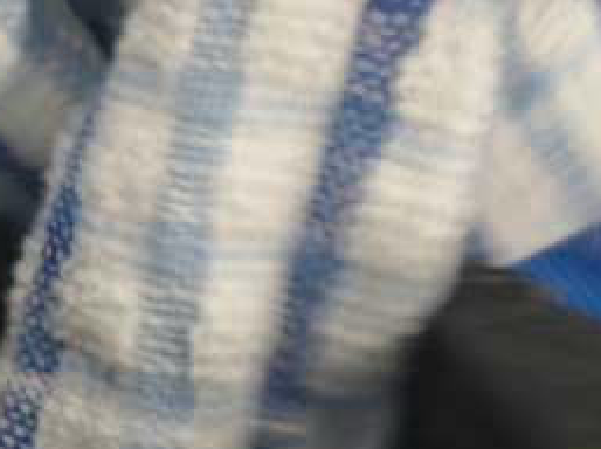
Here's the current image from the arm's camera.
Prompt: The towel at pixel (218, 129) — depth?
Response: 12.0 centimeters.

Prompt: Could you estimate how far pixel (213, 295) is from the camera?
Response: 12.2 centimeters.

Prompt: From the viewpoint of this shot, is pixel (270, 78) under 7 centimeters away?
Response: Nope.

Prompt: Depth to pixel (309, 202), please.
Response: 12.2 centimeters.

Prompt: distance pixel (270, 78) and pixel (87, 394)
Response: 3.1 centimeters.

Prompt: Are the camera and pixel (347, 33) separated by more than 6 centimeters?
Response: Yep.

